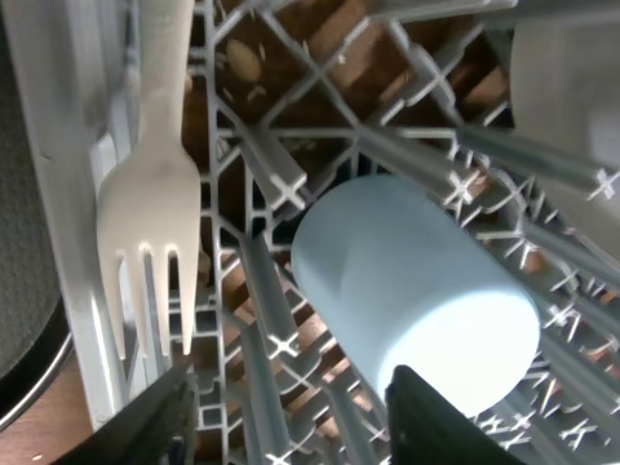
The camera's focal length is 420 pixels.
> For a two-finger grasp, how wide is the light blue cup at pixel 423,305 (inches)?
2.3 in wide.
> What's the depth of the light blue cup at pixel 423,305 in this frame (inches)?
Somewhere near 4.9 in.
